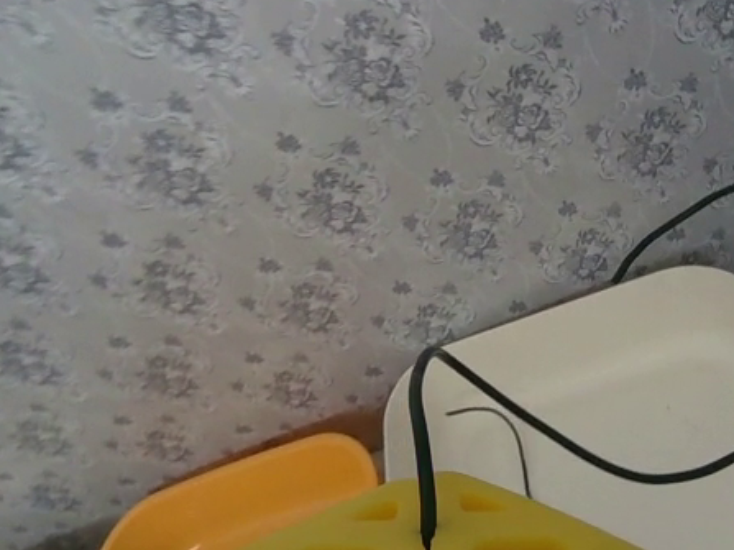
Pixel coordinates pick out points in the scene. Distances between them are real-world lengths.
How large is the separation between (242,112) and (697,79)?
240mm

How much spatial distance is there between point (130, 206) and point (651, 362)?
1.151ft

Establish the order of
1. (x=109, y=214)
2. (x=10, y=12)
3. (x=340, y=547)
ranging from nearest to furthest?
(x=340, y=547)
(x=10, y=12)
(x=109, y=214)

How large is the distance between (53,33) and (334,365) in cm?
27.1

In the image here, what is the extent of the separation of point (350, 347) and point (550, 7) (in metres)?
0.257

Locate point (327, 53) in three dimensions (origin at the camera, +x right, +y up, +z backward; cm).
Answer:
(-1.8, 10.4, -30.2)

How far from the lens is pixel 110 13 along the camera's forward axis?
0.922 feet

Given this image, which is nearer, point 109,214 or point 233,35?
point 233,35

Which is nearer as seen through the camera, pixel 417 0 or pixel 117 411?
pixel 417 0

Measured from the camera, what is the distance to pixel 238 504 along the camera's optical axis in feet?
1.693

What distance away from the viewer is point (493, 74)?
1.040 feet

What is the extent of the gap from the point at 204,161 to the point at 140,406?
8.58 inches

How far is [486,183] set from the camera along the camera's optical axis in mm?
364

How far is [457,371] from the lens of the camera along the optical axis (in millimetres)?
454

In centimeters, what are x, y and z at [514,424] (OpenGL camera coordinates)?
(10.9, -11.0, -46.6)

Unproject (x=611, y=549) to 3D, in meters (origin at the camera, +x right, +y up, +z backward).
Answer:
(0.026, -0.030, -0.067)

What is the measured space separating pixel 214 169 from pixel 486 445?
0.899ft

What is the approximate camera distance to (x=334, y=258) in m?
0.393

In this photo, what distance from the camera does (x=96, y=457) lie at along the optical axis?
0.509 metres

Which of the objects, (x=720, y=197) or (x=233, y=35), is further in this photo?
(x=720, y=197)

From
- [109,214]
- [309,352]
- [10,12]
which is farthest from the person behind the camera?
[309,352]

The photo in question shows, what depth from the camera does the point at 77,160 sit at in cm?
32.9

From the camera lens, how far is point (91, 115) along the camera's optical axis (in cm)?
31.3
